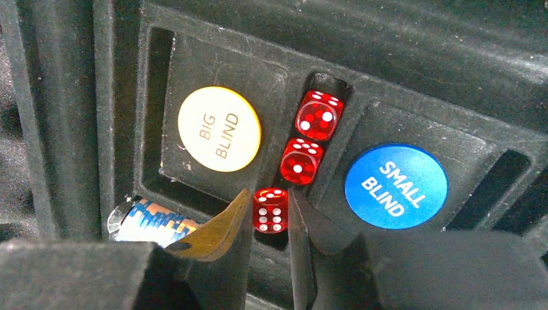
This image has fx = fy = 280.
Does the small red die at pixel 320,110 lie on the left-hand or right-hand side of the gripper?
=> right
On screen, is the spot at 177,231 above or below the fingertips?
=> below
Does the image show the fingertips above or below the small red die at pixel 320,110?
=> below
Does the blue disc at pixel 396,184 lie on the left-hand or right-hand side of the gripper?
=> right
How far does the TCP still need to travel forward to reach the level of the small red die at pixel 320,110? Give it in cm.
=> 1.2
